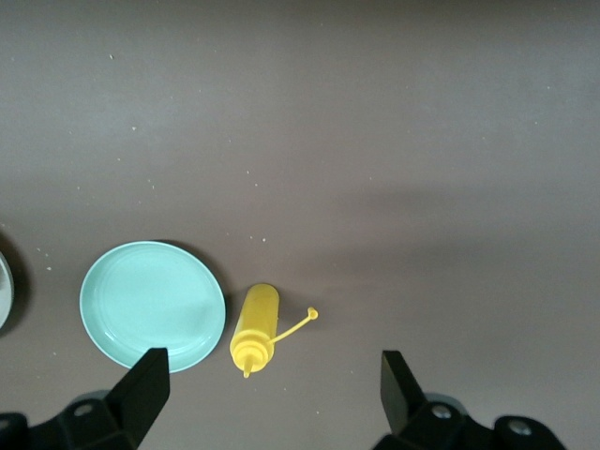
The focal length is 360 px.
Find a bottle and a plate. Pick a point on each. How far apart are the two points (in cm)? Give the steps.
Bottle: pixel (253, 341), depth: about 38.3 cm
Plate: pixel (148, 295), depth: about 51.7 cm
Gap across the image: about 17.0 cm
Depth gap = 51.7 - 38.3 = 13.4 cm
Total distance = sqrt(gap across the image^2 + depth gap^2) = sqrt(17.0^2 + 13.4^2) = 21.6 cm
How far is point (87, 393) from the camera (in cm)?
55.3
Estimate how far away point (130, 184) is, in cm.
48.7
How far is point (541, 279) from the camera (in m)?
0.537
